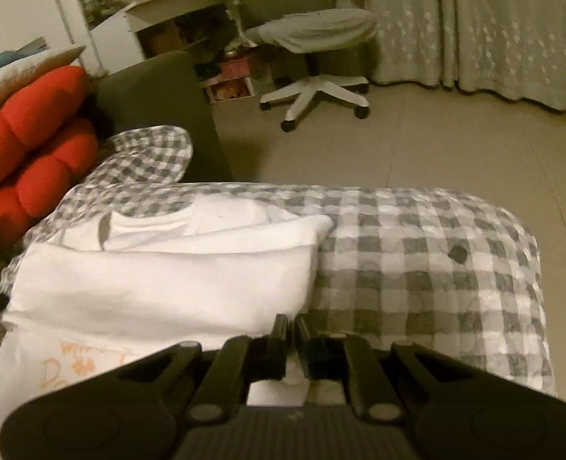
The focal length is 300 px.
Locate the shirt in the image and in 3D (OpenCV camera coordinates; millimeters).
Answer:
(158, 289), at (-101, 47, 227)

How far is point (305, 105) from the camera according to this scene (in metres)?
1.304

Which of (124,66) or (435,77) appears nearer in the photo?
(124,66)

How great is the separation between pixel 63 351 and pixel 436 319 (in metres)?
0.315

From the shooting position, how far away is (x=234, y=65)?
1.624 meters

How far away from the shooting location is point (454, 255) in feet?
0.651

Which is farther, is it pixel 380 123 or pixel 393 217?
pixel 380 123

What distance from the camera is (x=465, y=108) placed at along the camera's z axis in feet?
3.938

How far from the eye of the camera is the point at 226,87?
1741 mm

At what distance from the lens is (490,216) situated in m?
0.232

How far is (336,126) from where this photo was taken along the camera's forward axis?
1.232 metres

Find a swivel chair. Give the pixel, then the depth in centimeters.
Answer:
[317,61], 131.1 centimeters

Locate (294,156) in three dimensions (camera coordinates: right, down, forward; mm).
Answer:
(41, -279, 1127)

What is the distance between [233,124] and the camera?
147.1 cm

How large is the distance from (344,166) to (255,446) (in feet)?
3.409

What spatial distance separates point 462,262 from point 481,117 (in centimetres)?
135.4

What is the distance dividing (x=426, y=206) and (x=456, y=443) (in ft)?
0.795

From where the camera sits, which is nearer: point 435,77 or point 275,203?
point 275,203

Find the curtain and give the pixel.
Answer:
[512,33]

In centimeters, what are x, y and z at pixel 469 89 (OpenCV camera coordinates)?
(97.4, -76.9, 125.4)
